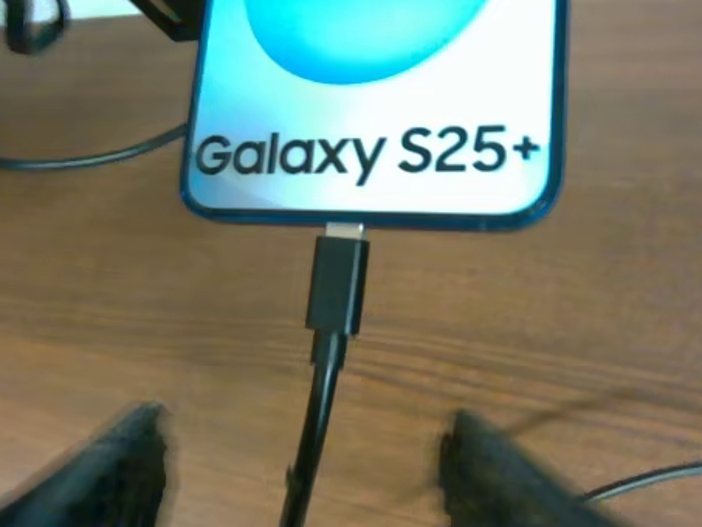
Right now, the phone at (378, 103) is 6.4 cm from the gripper tips.
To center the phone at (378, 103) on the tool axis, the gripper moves 1.4 cm right and 5.6 cm up.
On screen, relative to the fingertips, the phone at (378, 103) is higher.
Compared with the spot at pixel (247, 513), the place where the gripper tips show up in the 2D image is higher.
